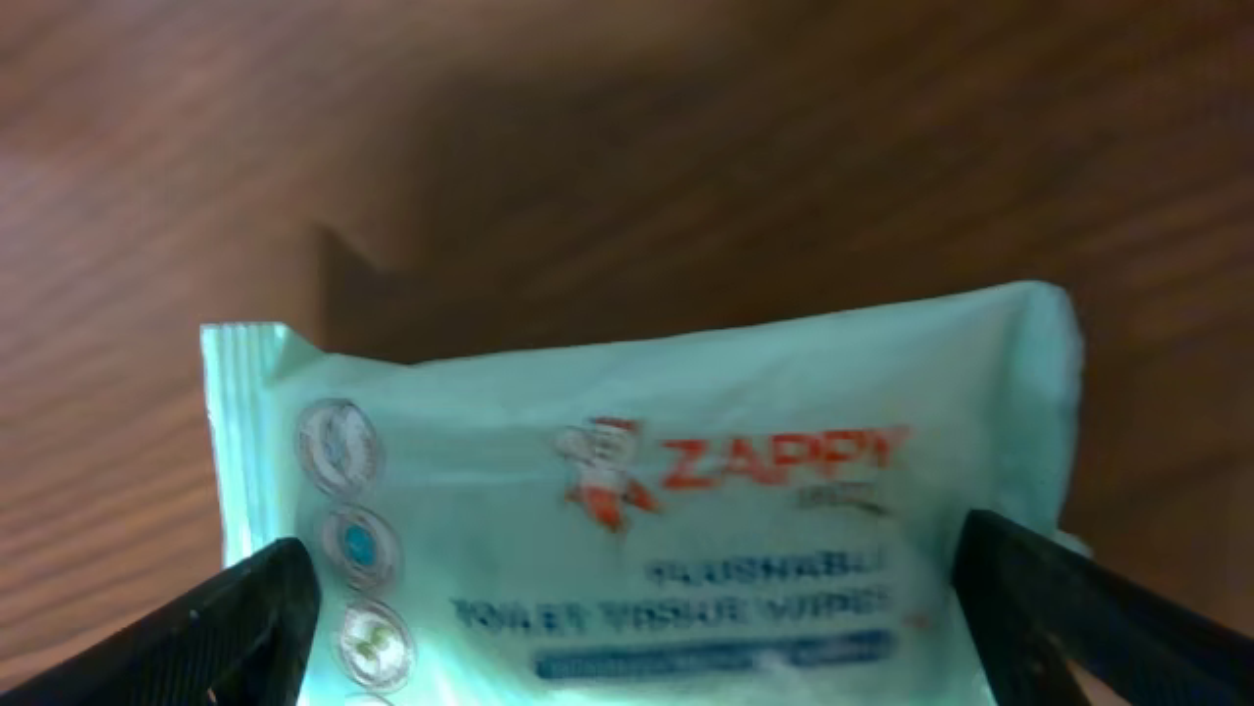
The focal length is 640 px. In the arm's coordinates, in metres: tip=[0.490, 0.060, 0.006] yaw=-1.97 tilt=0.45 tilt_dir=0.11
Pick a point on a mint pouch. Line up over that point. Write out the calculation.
Mint pouch: at (641, 520)
Spot straight below the gripper: (620, 584)
Error right in the image ≈ 0.004 m
Error up in the image ≈ 0.011 m
Image right, in the arm's axes = (cos(yaw), sin(yaw)) = (cos(-1.97), sin(-1.97)) = (-0.389, -0.921)
Image up, in the arm's axes = (-sin(yaw), cos(yaw)) = (0.921, -0.389)
Move = error right × image right + error up × image up = 0.004 × (-0.389, -0.921) + 0.011 × (0.921, -0.389) = (0.009, -0.008) m
Target = tip + move = (0.490, 0.060) + (0.009, -0.008) = (0.499, 0.052) m
Length of the move = √(0.009² + (-0.008)²) = 0.012 m
Lined up already (within 0.02 m)? 0.012 < 0.02, so yes
